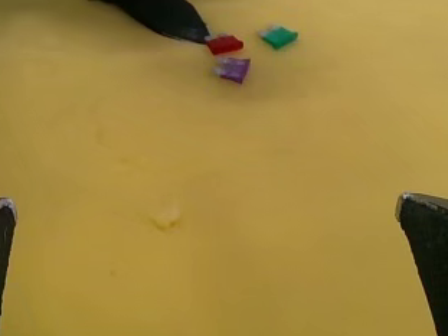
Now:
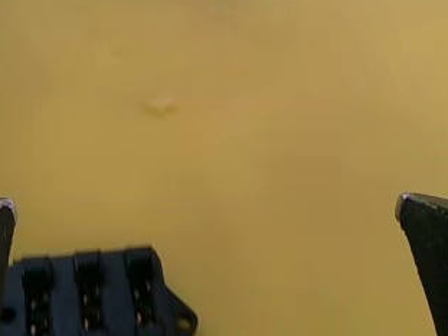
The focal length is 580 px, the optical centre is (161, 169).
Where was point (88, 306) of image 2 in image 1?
out of view
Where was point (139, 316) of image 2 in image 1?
out of view
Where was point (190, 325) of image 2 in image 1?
out of view
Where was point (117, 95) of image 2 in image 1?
[121, 207]
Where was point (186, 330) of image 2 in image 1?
out of view
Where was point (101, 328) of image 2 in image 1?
out of view
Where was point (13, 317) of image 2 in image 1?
out of view
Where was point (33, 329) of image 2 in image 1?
out of view
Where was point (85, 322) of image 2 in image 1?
out of view
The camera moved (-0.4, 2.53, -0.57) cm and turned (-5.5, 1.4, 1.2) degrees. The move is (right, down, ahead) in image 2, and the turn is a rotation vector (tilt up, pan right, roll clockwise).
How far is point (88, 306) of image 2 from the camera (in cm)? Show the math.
Match in image 1: out of view, so can't triangulate
Depth by eye ≈ 17.0 cm
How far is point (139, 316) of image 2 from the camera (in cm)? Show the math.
Match in image 1: out of view, so can't triangulate
Depth by eye ≈ 16.9 cm
